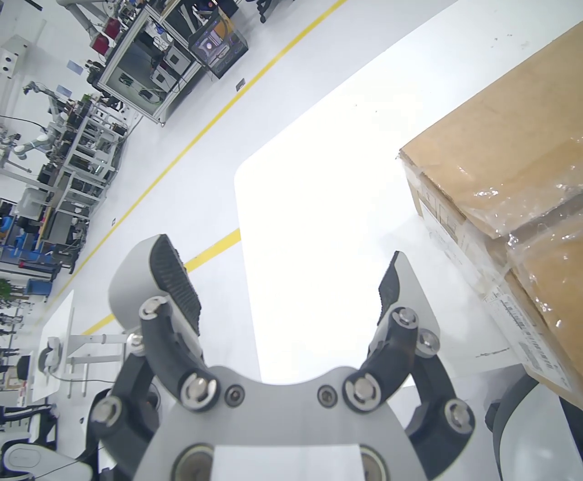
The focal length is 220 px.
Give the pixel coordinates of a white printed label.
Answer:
[523, 327]

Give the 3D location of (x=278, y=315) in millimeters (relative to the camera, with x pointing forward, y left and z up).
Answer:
(428, 9, -142)

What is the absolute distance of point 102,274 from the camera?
9.342ft

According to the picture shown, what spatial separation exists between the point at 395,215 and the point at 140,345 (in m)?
0.370

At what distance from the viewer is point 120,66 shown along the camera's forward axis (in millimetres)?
2540

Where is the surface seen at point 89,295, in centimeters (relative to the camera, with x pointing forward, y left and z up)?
(293.9, 275.1, -73.7)

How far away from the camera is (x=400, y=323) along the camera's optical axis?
0.266 feet

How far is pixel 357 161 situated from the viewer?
1.370ft

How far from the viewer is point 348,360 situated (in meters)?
0.333

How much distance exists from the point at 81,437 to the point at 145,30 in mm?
4961

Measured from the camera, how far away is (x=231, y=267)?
4.811 ft

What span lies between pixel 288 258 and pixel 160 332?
38.2 cm

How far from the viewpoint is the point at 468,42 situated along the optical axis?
0.346 meters

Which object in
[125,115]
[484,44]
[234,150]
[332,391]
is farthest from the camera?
[125,115]

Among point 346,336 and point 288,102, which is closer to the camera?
point 346,336

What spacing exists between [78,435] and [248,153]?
11.539 ft

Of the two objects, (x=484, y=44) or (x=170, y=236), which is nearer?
(x=484, y=44)

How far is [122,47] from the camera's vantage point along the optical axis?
236.2cm
